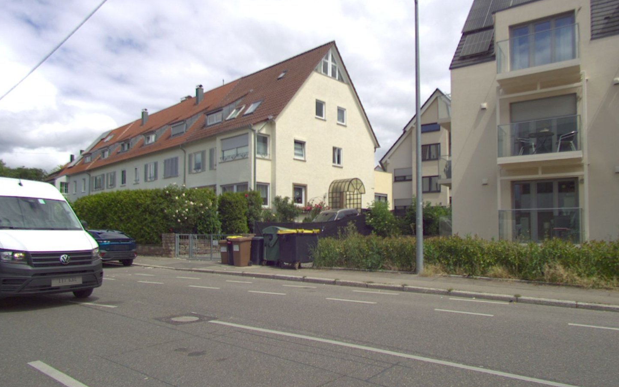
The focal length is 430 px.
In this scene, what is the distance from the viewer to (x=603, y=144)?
13963 millimetres

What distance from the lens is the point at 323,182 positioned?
1149 inches

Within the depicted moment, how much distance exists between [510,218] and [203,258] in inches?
482

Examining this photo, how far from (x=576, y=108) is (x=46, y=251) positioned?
625 inches

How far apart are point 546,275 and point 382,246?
14.6 feet

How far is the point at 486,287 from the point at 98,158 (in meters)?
46.9

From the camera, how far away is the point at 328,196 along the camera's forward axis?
29.5 metres

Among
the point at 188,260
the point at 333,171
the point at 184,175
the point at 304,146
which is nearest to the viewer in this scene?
the point at 188,260

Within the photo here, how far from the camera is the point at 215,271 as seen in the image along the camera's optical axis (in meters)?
14.7

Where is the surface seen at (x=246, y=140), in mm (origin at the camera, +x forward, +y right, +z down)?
(25841, -3802, -3083)

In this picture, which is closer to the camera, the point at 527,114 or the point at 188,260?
the point at 527,114

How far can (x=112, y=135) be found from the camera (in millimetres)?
53828

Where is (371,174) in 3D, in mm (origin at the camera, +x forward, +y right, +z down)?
(33511, 4824, -1462)

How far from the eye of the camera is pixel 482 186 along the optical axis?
1593cm

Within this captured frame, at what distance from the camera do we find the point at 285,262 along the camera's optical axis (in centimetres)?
1463

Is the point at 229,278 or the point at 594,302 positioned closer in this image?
the point at 594,302

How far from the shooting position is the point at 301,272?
1341cm

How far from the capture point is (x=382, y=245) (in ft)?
43.5

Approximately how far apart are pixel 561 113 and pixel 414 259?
292 inches

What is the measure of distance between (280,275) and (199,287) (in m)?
2.92

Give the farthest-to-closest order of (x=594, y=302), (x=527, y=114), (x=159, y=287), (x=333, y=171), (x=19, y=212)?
(x=333, y=171) → (x=527, y=114) → (x=159, y=287) → (x=19, y=212) → (x=594, y=302)

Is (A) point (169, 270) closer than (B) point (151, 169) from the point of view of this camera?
Yes

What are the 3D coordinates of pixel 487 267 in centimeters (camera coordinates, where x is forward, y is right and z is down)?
(1164, 483, 195)
